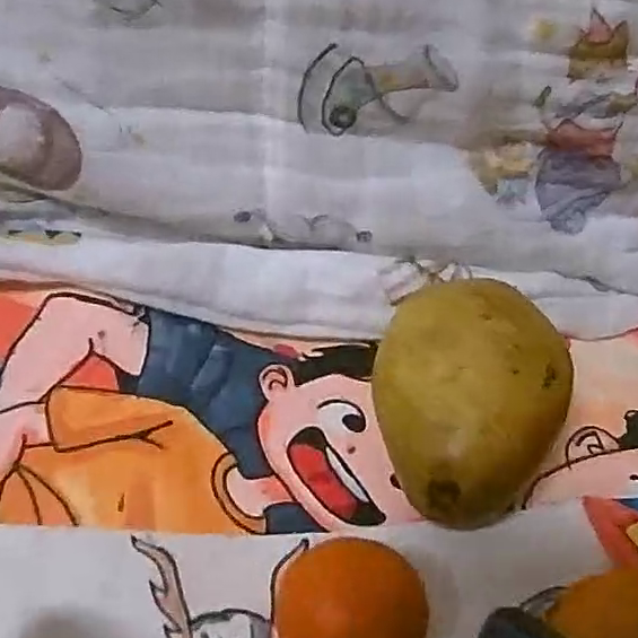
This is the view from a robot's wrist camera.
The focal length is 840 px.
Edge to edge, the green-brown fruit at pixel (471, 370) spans 0.052 meters.
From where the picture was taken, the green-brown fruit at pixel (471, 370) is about 0.204 meters away.
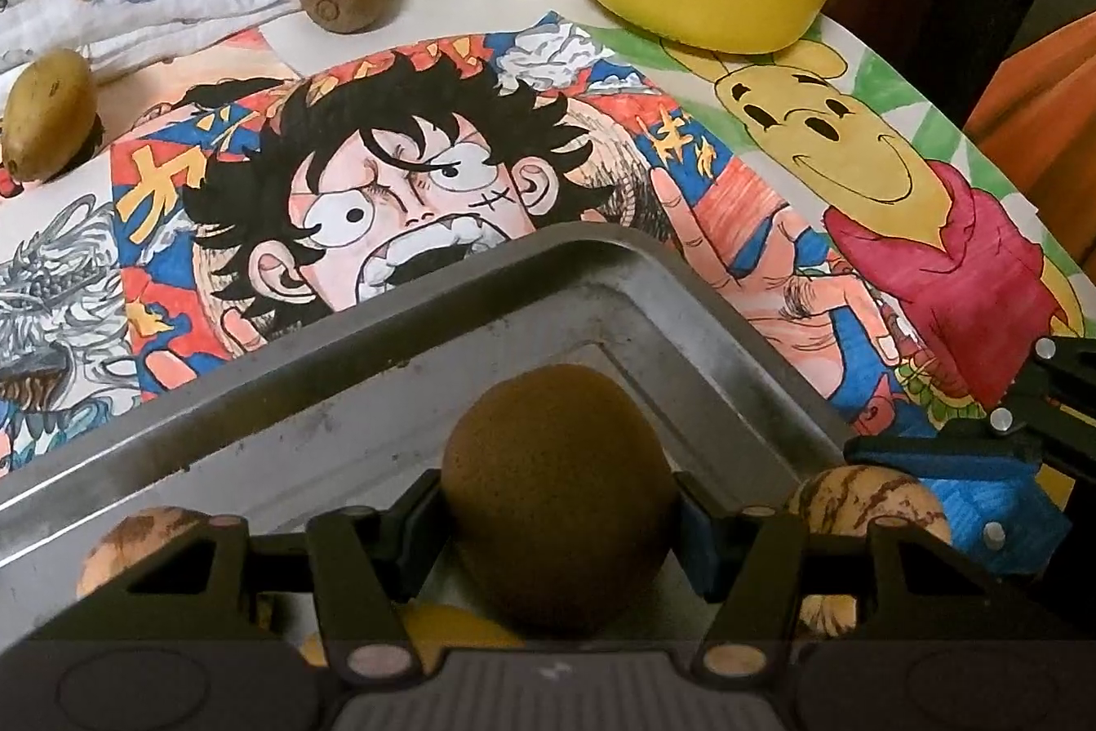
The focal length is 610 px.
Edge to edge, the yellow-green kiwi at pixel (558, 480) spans 0.056 meters.
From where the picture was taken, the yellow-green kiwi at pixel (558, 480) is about 0.129 meters away.
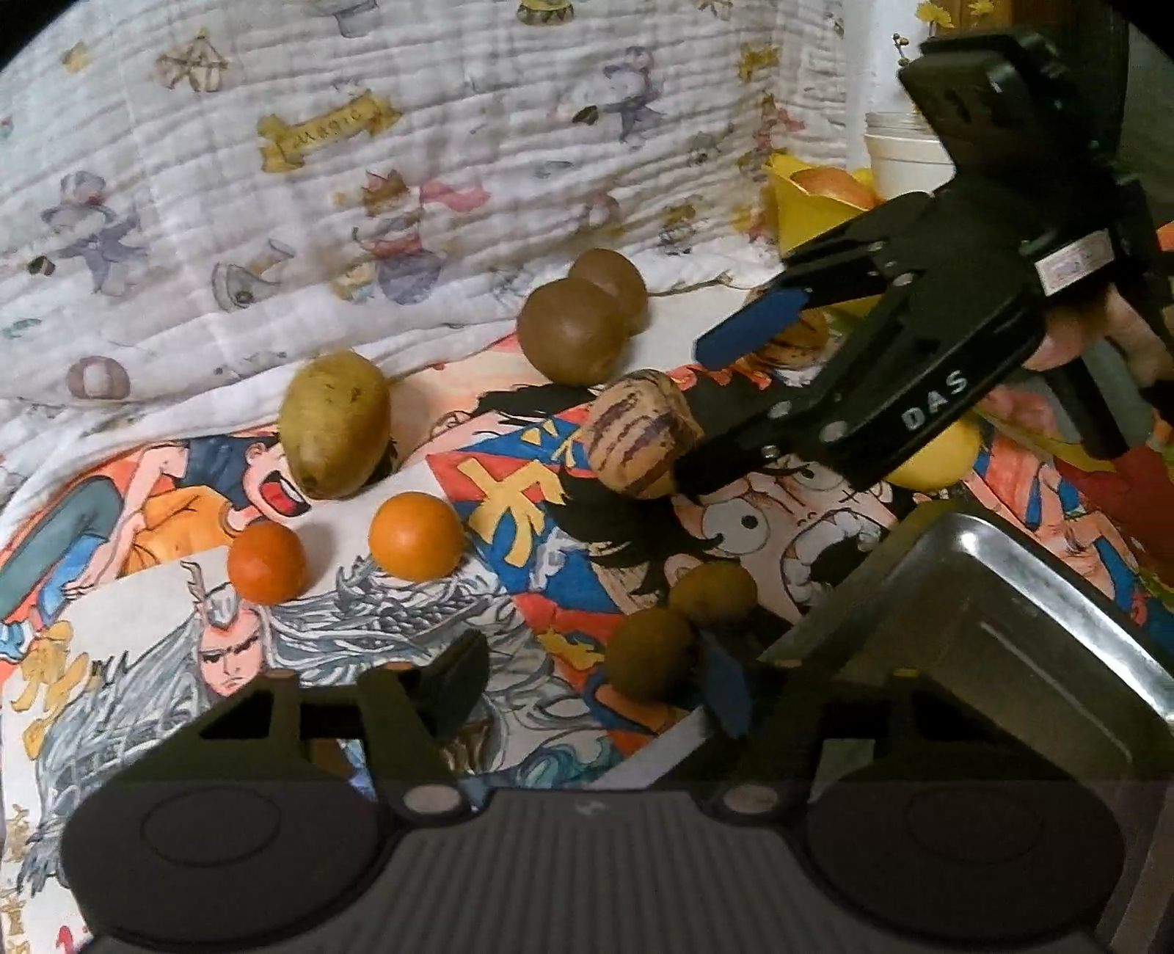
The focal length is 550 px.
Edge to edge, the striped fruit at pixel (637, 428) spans 0.041 meters.
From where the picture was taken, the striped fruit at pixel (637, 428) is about 0.201 meters away.
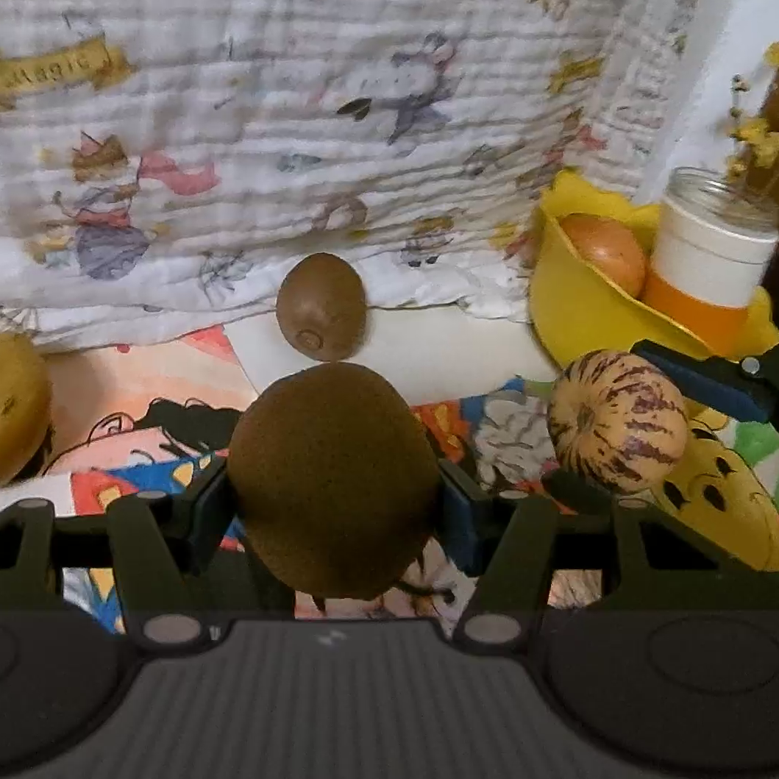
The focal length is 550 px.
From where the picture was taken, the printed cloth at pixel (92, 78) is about 0.194 meters away.
